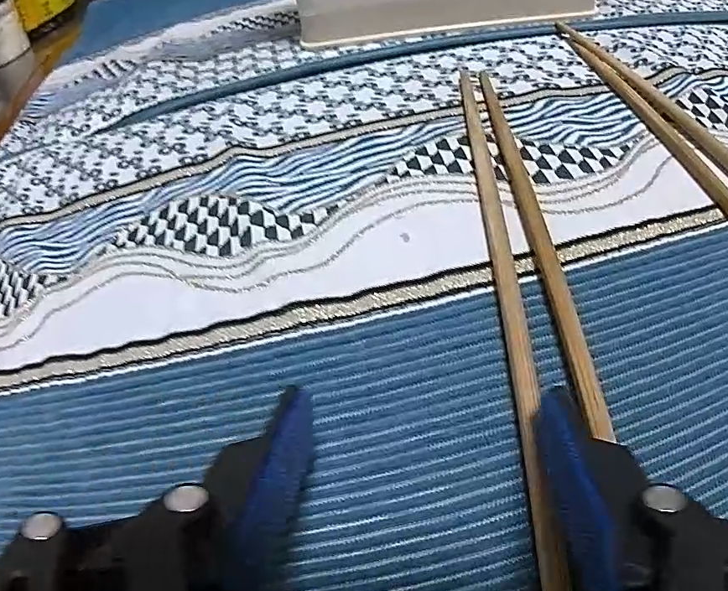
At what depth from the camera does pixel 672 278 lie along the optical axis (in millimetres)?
153

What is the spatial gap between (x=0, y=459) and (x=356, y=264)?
0.508ft

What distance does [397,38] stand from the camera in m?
0.28

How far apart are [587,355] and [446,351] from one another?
4.2 centimetres

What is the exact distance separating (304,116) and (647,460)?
212 millimetres

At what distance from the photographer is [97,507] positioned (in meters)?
0.14

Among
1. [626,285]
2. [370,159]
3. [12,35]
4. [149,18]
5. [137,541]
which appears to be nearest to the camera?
[137,541]

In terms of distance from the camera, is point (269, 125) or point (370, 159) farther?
point (269, 125)

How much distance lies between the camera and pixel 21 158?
0.897 ft

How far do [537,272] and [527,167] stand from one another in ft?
0.18

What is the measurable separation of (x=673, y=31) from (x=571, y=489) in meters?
0.32

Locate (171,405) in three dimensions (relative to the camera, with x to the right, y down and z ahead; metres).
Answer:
(-0.062, 0.035, 0.156)

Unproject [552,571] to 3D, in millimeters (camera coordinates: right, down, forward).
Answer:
(43, 67, 106)

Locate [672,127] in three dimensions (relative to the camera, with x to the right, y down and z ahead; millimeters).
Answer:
(144, -79, 203)

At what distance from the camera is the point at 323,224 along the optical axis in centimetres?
19.5

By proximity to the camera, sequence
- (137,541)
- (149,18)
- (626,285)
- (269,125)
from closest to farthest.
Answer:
(137,541), (626,285), (269,125), (149,18)

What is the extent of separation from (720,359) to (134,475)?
0.603 ft

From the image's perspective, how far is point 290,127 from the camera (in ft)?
0.79

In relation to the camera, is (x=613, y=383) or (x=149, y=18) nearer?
(x=613, y=383)

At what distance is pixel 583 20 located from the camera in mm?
269

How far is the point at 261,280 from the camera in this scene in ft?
0.59

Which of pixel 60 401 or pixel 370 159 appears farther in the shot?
pixel 370 159

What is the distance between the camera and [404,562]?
0.384 feet
